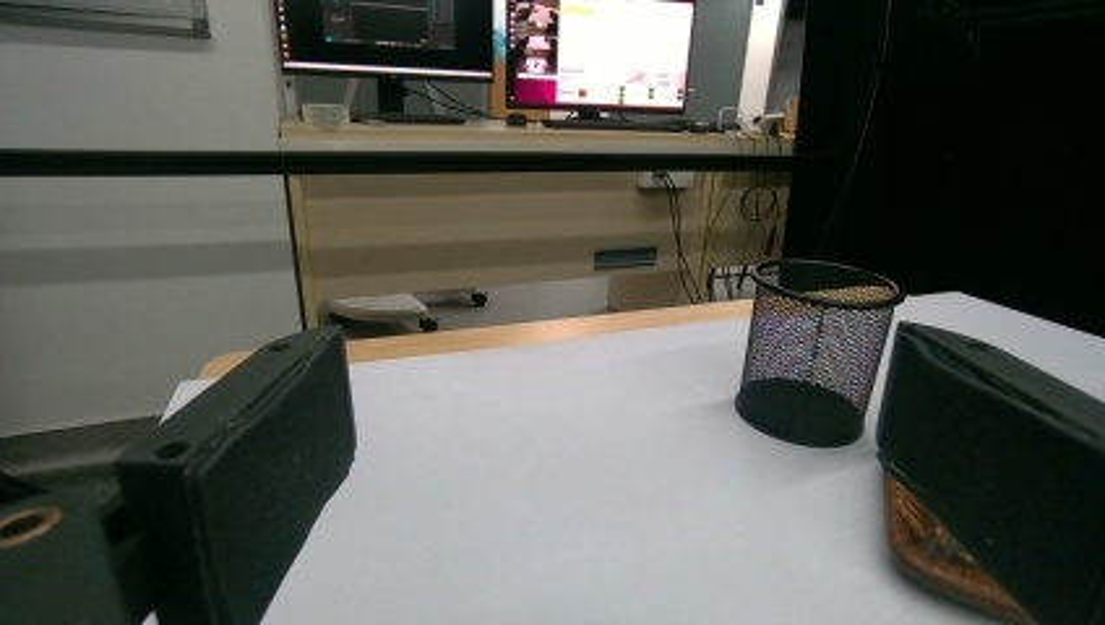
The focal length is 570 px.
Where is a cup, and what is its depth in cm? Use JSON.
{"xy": [814, 352], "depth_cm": 33.4}
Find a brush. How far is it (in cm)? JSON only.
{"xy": [936, 553], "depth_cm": 25.4}
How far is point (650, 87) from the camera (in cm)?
184.8
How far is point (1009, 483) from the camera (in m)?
0.07
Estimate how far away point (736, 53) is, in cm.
462.6
